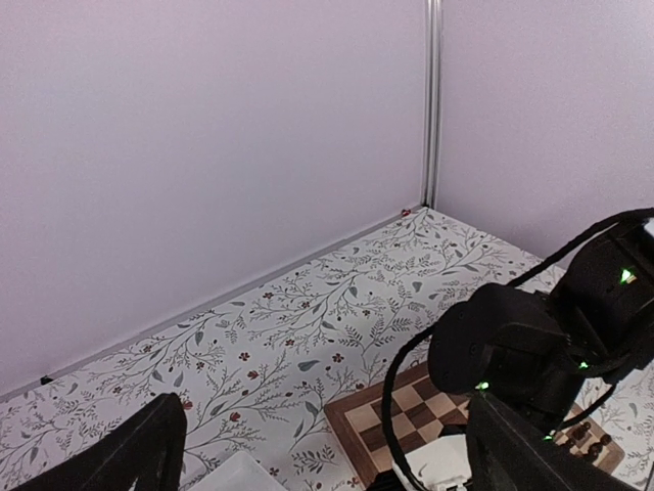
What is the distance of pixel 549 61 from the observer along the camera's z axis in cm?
53.5

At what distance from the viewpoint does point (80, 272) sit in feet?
1.517

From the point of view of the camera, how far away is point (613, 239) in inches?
6.98

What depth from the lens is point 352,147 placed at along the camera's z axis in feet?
2.353

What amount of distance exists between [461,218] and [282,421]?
70.0cm

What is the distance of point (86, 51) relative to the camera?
0.352 m

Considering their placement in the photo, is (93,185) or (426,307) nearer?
(93,185)

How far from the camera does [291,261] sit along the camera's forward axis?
733 millimetres

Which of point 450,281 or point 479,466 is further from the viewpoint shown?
point 450,281

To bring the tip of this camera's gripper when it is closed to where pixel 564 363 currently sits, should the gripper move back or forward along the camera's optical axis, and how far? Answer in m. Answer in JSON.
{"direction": "forward", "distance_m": 0.076}

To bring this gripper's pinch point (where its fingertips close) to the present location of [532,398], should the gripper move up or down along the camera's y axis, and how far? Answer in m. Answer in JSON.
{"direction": "down", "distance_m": 0.053}

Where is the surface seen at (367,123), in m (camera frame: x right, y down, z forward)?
(0.093, -0.252, 0.717)

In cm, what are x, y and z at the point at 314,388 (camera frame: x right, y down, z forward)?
(-1.4, 20.2, 44.9)

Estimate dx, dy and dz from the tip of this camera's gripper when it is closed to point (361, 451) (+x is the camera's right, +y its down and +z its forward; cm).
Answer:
(4.1, 18.3, 24.6)

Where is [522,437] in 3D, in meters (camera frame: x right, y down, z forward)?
(0.047, 0.046, 0.064)

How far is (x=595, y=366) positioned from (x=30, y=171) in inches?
25.07

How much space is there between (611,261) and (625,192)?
53.2 centimetres

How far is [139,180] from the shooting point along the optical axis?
1.570 feet

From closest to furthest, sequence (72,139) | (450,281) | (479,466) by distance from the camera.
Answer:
(479,466) < (72,139) < (450,281)

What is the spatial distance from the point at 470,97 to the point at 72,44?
794 mm

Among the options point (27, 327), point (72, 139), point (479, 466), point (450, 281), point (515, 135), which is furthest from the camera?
point (515, 135)

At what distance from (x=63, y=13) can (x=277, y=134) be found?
411 millimetres

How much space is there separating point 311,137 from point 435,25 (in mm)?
434

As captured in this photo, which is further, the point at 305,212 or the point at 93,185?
the point at 305,212

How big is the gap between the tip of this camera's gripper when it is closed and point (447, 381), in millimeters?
123

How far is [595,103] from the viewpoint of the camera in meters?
0.492

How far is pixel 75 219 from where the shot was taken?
43.2cm
